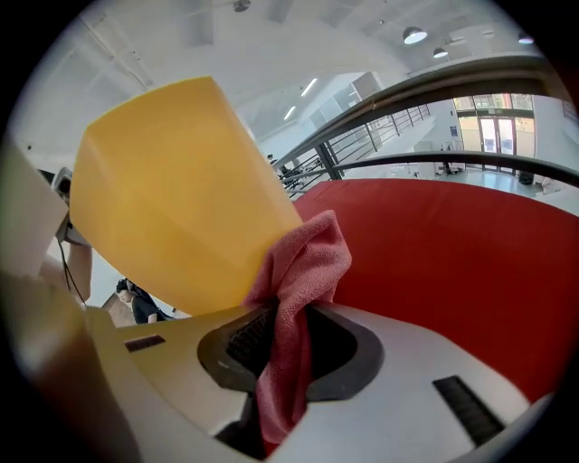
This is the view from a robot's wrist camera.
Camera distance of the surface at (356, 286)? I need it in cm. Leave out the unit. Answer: 19.8
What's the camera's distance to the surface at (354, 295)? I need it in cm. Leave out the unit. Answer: 18.9
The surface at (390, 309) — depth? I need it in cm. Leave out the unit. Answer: 14.2
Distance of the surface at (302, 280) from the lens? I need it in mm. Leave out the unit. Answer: 102
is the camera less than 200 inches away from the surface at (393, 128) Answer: yes
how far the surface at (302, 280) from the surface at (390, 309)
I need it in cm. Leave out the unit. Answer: 14.3
